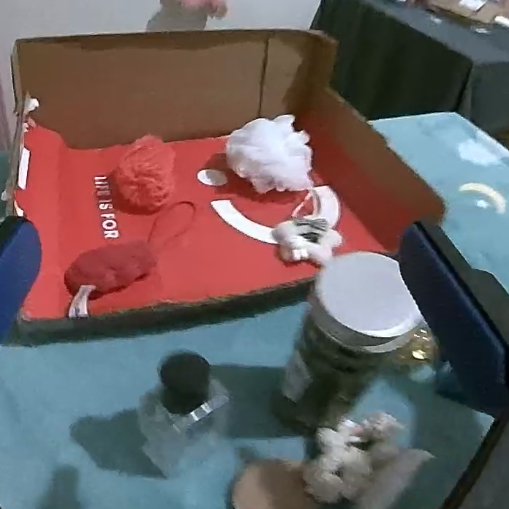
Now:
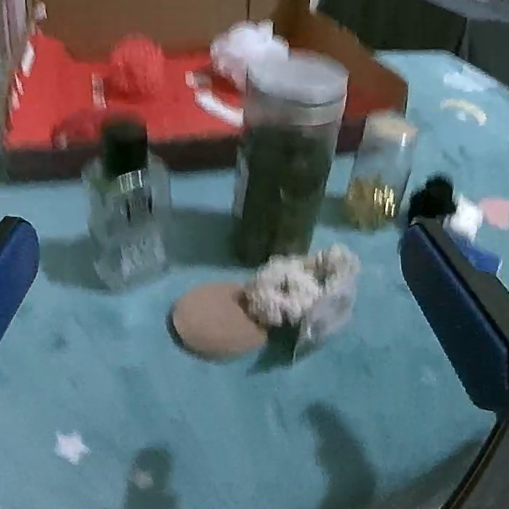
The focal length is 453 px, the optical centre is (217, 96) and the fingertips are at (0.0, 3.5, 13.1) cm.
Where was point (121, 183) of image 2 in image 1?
[185, 419]
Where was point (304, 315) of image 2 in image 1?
[360, 493]
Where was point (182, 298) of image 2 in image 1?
[237, 479]
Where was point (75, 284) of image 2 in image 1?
[128, 471]
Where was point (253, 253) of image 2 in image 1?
[301, 424]
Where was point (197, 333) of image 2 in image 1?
out of view
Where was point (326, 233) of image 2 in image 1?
[371, 395]
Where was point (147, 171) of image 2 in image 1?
[209, 402]
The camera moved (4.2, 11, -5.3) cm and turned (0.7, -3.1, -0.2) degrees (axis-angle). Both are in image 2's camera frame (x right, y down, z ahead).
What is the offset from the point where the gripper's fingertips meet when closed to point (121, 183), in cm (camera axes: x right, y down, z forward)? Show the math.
Match in image 1: (185, 419)
Lens distortion: too large to triangulate
Depth ~ 22.6 cm
Right of the camera ~ -4.9 cm
Down from the camera ~ 4.5 cm
From the fingertips = (right, down, depth) - fingertips = (-4.9, 4.5, 22.6) - (0.0, 3.5, 13.1) = (-4.9, 1.0, 9.5) cm
Would closing now pinch that exact spot? no
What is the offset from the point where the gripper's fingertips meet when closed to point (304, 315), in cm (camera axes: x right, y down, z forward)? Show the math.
Match in image 1: (360, 493)
Lens distortion: too large to triangulate
Depth ~ 19.9 cm
Right of the camera ~ 4.3 cm
Down from the camera ~ 10.7 cm
From the fingertips = (right, down, depth) - fingertips = (4.3, 10.7, 19.9) - (0.0, 3.5, 13.1) = (4.3, 7.2, 6.8) cm
Would closing now pinch that exact spot? no
